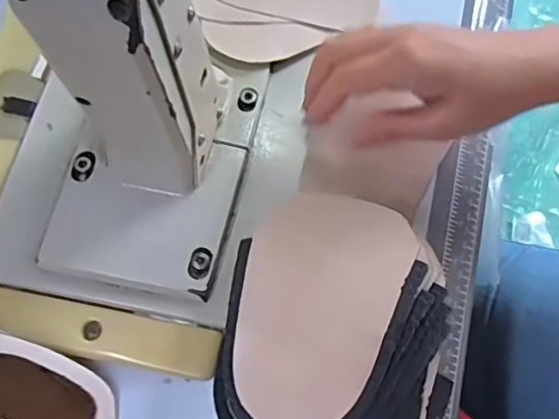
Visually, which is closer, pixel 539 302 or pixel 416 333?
pixel 416 333

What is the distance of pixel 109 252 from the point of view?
0.349m

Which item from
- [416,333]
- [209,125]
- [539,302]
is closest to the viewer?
[416,333]

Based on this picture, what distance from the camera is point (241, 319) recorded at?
300mm

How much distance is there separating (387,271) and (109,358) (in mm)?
170

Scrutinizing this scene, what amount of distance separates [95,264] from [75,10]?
156 mm

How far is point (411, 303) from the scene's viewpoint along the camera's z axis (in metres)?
0.280

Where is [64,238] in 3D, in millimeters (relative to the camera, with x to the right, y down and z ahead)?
(-123, 18, 352)

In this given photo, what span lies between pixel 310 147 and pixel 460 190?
10.2 centimetres

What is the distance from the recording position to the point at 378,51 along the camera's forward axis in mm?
304

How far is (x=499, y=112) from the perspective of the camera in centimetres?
29.6

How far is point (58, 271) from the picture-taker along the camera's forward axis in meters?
0.347

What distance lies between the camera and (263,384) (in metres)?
0.278

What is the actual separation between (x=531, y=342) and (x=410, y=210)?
19.7 cm

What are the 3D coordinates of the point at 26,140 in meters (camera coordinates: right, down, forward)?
(-0.156, -0.042, 0.386)

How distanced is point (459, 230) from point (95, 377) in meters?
0.235

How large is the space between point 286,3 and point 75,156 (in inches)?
6.93

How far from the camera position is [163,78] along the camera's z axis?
27.1 cm

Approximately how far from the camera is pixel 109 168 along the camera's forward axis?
1.183ft

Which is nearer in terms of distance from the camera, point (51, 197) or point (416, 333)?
point (416, 333)

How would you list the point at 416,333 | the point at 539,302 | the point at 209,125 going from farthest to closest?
1. the point at 539,302
2. the point at 209,125
3. the point at 416,333

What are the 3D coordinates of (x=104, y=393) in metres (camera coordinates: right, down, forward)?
(-0.098, 0.107, 0.336)
